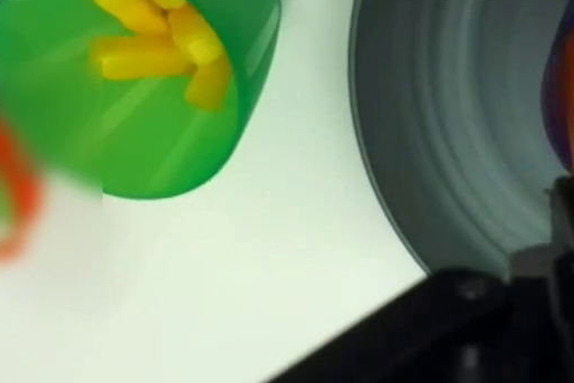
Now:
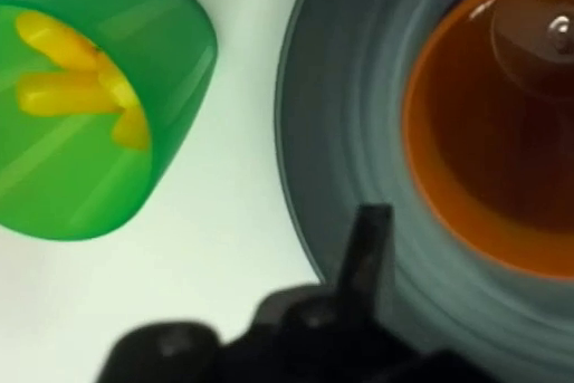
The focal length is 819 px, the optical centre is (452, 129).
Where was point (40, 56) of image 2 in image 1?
[112, 19]
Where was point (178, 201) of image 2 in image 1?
[244, 167]
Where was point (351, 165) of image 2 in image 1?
[422, 117]
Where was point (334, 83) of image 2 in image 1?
[405, 32]
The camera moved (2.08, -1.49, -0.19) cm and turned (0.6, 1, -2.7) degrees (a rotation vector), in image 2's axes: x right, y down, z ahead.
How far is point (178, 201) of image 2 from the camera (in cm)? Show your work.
Same point in image 1: (244, 167)
Lens distortion: small
Without the rotation = (244, 167) rotated by (-0.6, -1, 2.7) degrees = (227, 166)
Parallax in x = 227 - 178 = 49 px
Pixels from centre = 227 - 452 = -225 px
Depth = (focal length * move right - pixels from centre * move ahead) / parallax = (819 * 2.08 - (-225) * (-0.19)) / 49 = (1703.52 - 42.75) / 49 = 1660.77 / 49 = 33.9 cm
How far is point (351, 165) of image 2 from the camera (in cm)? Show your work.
Same point in image 1: (422, 117)
Lens distortion: small
Without the rotation = (422, 117) rotated by (-0.6, -1, 2.7) degrees = (408, 124)
Parallax in x = 408 - 351 = 57 px
Pixels from centre = 408 - 452 = -44 px
Depth = (focal length * move right - pixels from centre * move ahead) / parallax = (819 * 2.08 - (-44) * (-0.19)) / 57 = (1703.52 - 8.36) / 57 = 1695.16 / 57 = 29.7 cm
